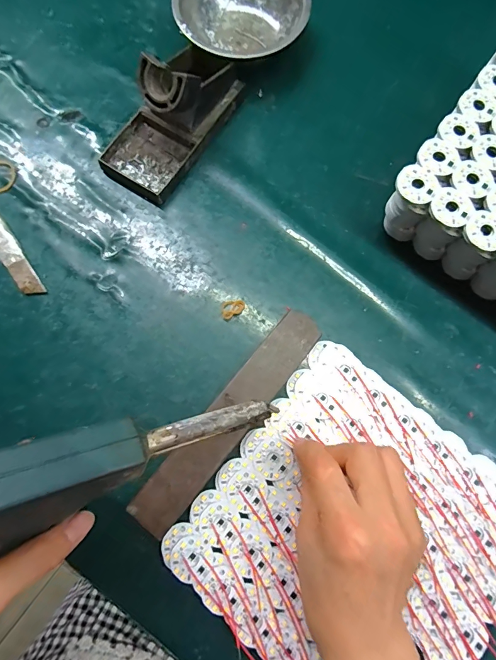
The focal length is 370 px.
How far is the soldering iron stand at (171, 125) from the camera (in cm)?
33.4
